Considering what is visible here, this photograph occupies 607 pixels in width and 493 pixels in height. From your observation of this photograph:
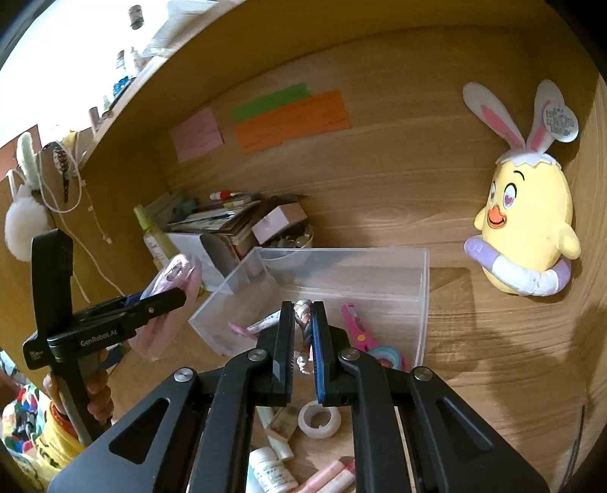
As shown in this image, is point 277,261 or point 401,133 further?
point 277,261

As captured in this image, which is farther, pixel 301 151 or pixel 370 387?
pixel 301 151

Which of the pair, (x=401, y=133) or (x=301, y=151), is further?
(x=301, y=151)

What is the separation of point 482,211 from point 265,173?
38.1 centimetres

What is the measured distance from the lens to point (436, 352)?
20.8 centimetres

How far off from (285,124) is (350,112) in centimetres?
10.8

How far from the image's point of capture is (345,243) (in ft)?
1.413

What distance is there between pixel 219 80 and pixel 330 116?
0.179 meters

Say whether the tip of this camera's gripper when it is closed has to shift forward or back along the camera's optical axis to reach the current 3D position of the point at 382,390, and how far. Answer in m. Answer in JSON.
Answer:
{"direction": "back", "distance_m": 0.071}

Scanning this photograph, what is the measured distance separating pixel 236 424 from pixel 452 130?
0.376 metres

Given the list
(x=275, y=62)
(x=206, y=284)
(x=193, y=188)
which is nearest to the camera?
(x=275, y=62)

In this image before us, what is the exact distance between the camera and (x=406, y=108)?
0.258m

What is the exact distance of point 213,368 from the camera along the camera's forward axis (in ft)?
0.926

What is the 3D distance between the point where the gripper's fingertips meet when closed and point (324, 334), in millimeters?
38

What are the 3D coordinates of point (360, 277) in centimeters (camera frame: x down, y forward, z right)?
(3.5, 31.1, 8.4)

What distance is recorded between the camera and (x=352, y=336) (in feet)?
0.839

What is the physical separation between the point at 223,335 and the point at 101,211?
1.248 feet

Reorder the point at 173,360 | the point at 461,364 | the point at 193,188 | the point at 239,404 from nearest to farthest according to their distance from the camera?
the point at 239,404 → the point at 461,364 → the point at 173,360 → the point at 193,188

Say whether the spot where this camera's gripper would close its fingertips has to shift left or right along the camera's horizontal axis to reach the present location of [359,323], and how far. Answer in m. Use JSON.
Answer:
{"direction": "right", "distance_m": 0.072}

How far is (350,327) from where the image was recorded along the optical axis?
10.53 inches

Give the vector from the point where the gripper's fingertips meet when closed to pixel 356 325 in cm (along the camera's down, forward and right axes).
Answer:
(5.2, 13.7, 6.7)

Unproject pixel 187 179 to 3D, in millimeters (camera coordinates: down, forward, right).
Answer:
(-171, 492, -264)

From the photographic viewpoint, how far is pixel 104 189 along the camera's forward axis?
36.2 cm

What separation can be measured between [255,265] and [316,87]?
295mm

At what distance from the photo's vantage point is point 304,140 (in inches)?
13.74

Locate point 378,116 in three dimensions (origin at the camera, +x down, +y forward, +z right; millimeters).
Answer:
(-194, 283, 115)

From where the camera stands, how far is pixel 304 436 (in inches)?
6.97
